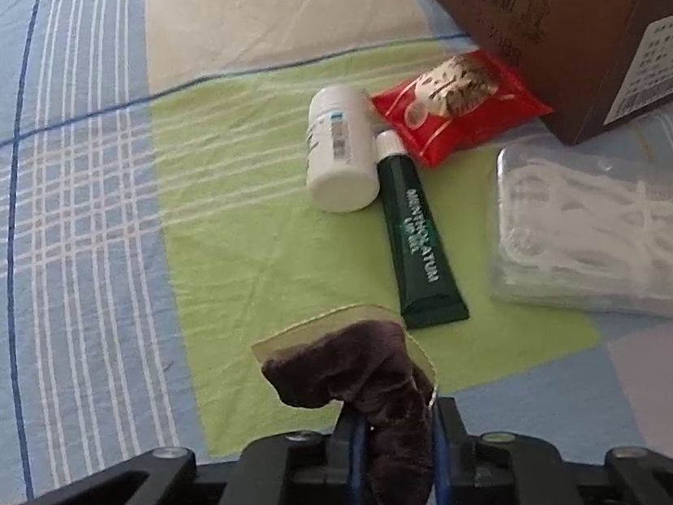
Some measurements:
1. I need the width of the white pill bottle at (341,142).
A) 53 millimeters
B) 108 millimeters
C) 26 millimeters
C
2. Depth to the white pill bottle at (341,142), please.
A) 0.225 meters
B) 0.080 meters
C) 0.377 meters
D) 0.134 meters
A
